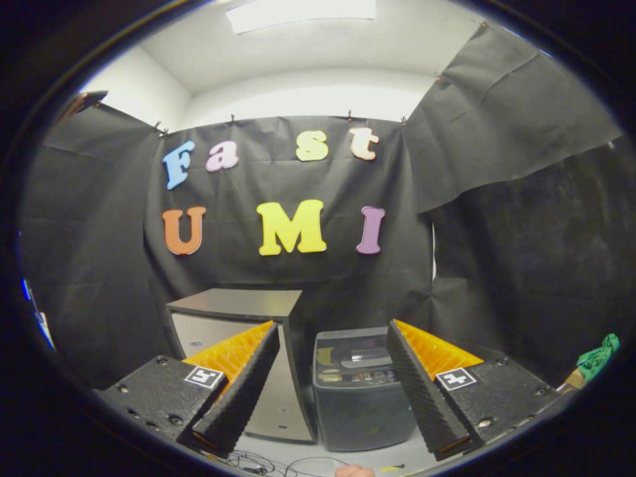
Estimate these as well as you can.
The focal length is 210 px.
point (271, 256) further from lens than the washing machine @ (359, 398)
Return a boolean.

True

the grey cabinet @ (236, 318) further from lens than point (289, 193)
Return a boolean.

False

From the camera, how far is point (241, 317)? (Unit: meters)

0.467 m

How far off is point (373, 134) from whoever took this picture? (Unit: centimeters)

102.6 cm

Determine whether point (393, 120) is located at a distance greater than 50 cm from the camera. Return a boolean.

True

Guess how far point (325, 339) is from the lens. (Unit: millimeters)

731 mm

